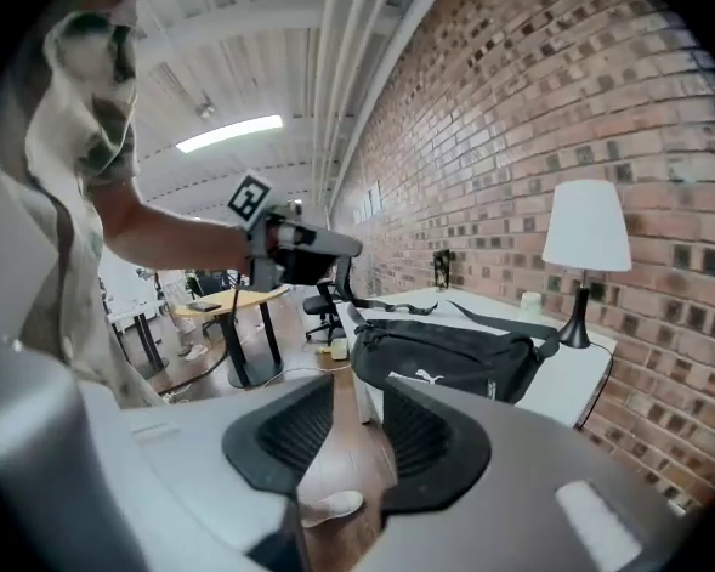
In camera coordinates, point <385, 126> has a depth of 1269 mm.
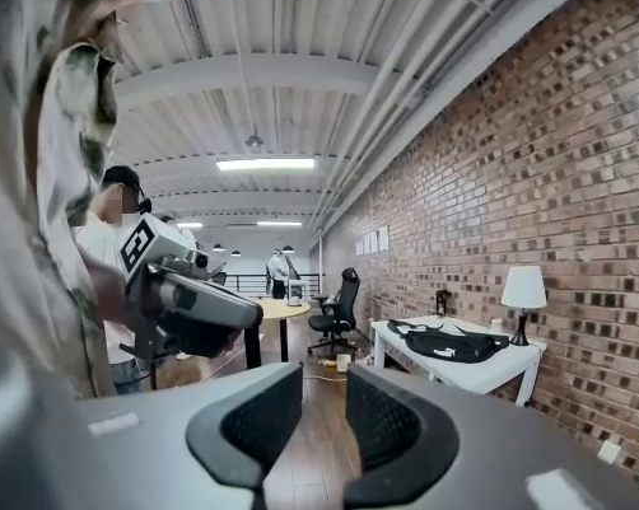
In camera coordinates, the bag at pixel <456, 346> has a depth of 617 mm.
